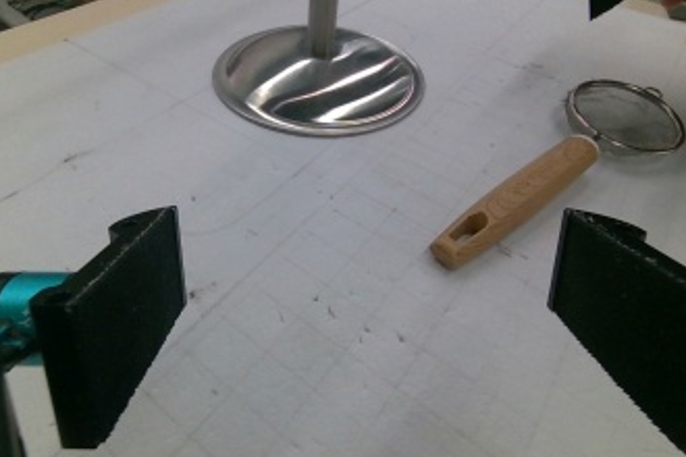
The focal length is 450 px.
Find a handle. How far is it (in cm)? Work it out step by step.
Location: (531, 187)
Edge pixels: (502, 183), (528, 218)
Apparent span = sqrt((528 - 502)^2 + (218 - 183)^2) = 44 px
Real span: about 2.1 cm
Distance = focal length * real span / apparent span = 450 * 2.1 / 44 = 21.5 cm
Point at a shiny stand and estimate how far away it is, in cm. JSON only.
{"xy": [317, 79], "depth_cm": 31.1}
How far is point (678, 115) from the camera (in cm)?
32.3
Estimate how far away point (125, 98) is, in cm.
29.5
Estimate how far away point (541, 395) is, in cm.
17.2
